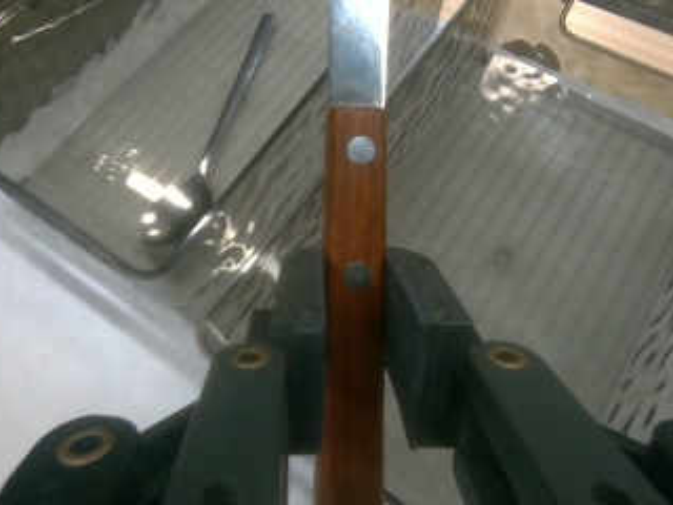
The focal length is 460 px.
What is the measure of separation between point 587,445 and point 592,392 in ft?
0.63

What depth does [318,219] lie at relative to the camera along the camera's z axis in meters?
0.19

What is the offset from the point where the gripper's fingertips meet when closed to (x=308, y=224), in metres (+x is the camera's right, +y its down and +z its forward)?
(-0.014, -0.018, 0.070)

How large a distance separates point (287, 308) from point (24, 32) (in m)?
0.24

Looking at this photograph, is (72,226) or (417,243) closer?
(72,226)

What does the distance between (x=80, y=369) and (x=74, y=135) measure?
0.475 feet

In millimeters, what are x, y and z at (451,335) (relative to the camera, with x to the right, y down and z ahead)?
(17, 12, 69)

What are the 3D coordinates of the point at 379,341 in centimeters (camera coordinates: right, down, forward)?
(0.8, 1.7, 8.8)

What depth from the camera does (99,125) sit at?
275 mm

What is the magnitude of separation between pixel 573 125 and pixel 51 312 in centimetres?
31.1

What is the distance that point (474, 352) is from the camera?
6.9 cm

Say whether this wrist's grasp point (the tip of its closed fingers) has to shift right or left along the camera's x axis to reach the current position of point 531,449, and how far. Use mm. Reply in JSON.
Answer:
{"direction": "right", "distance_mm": 18}

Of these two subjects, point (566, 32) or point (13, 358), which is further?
point (566, 32)

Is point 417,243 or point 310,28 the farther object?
point 310,28

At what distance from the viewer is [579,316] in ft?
0.76

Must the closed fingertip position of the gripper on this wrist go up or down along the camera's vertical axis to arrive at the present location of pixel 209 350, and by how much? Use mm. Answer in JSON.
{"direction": "down", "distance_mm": 26}

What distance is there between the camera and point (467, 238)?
0.808ft

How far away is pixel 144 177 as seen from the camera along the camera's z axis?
26.1 cm

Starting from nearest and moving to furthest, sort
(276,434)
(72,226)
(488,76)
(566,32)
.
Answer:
(276,434) → (72,226) → (566,32) → (488,76)

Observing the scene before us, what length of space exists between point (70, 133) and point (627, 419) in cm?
32.6

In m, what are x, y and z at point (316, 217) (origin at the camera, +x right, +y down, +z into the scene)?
(-0.008, -0.014, 0.186)

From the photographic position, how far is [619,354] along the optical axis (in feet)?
0.73

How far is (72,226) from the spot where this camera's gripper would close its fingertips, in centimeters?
11.6

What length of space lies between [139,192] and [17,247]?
0.239ft

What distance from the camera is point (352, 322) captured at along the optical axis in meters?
0.09

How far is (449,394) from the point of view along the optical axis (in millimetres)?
72

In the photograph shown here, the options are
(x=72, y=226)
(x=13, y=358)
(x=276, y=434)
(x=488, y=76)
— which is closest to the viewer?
(x=276, y=434)
